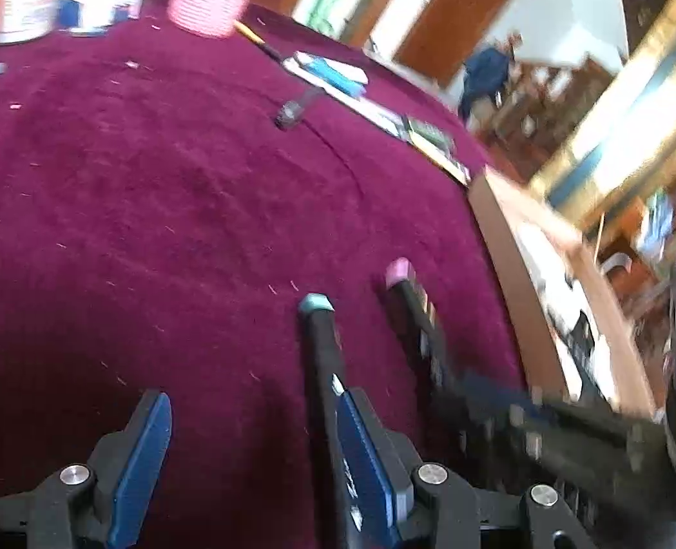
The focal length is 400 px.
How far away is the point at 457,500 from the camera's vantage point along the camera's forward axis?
2.76 inches

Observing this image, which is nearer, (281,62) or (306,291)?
(306,291)

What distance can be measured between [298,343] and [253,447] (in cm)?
5.5

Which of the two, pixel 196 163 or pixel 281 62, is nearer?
pixel 196 163

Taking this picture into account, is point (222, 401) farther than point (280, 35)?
No

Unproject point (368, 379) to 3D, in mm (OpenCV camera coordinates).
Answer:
(16, 51, 189)

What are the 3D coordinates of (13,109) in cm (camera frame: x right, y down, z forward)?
(-18.9, -10.7, 16.7)

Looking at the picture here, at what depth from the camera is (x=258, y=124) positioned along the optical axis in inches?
11.30

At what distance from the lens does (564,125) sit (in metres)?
2.99

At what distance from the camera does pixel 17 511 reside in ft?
0.17

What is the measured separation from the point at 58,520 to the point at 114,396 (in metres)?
0.08

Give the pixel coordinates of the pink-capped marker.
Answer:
(408, 296)

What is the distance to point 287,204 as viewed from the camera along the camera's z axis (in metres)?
0.24

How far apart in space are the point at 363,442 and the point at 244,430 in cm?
6.7

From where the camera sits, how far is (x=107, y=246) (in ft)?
0.50

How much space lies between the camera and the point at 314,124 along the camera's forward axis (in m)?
0.34

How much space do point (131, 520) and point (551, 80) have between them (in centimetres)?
367.5

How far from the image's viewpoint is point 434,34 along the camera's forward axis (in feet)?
13.84
